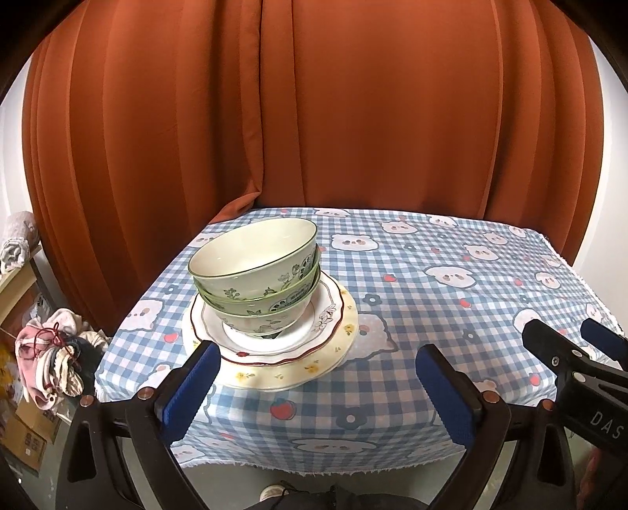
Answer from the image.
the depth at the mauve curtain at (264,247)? not visible
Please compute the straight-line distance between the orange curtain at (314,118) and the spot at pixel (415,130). roughly 27.2 cm
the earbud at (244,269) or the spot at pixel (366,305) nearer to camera not in frame
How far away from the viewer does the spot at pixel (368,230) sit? roughly 56.2 cm
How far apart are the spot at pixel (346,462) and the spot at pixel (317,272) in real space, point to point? roughly 25.4 cm
